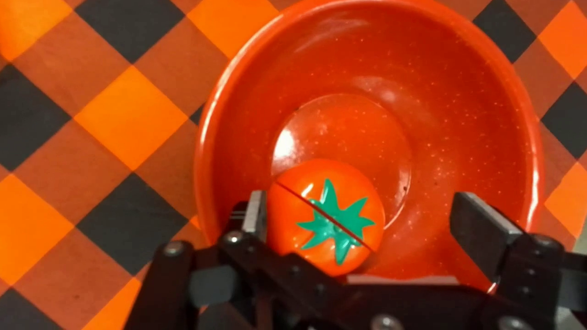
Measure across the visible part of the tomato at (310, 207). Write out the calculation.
Actual span ≈ 6.3 cm
Edges: (268, 190), (381, 237)
Span in the image = √((381 − 268)² + (237 − 190)²) = 122 px
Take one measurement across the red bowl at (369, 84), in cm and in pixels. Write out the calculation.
Actual span ≈ 16.7 cm
Edges: (202, 117), (541, 153)
Span in the image = √((541 − 202)² + (153 − 117)²) = 341 px
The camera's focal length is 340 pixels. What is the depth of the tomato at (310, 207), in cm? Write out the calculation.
Depth = focal length × actual span ÷ span in the image = 340 × 6.3 ÷ 122 = 17.6 cm
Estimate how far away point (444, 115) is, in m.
0.195
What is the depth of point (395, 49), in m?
0.181
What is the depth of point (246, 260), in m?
0.105
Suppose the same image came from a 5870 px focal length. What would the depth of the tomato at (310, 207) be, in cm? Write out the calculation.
Depth = focal length × actual span ÷ span in the image = 5870 × 6.3 ÷ 122 = 303.1 cm
